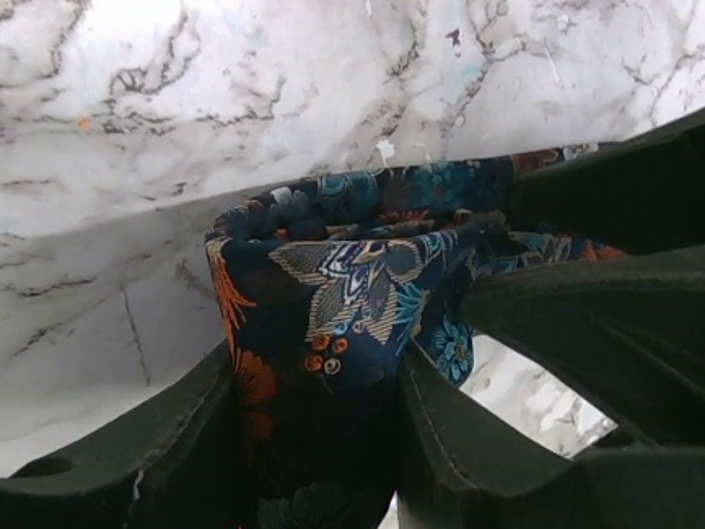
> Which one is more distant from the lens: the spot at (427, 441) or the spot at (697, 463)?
The spot at (427, 441).
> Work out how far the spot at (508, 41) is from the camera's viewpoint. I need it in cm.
About 23.3 cm.
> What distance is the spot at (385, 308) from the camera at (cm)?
About 12.4 cm.
